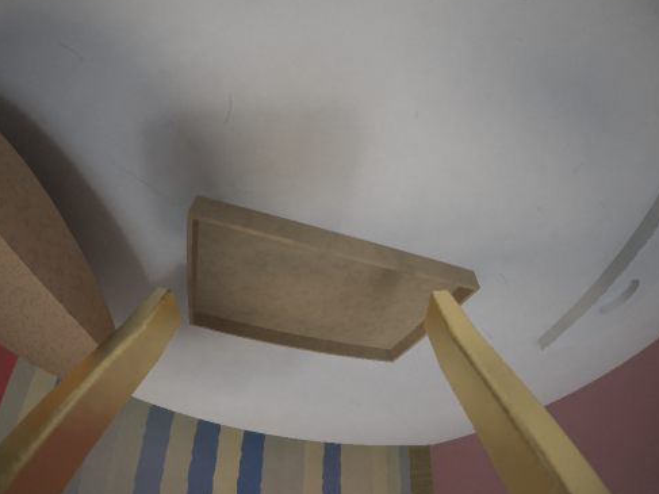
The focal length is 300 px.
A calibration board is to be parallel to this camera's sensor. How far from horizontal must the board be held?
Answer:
~45°
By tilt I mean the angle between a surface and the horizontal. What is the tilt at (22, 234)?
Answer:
~76°
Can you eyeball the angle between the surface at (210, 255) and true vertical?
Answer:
~90°
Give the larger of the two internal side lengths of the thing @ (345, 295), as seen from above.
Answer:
~0.117 metres
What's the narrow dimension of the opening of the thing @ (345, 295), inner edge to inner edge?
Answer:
~0.076 metres
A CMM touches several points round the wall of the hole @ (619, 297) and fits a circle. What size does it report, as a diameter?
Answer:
~0.038 metres
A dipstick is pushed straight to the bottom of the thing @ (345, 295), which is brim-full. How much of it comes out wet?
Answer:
~0.008 metres
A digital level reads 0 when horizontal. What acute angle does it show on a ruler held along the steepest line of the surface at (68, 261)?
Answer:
~55°
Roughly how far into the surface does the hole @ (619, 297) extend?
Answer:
~0.007 metres
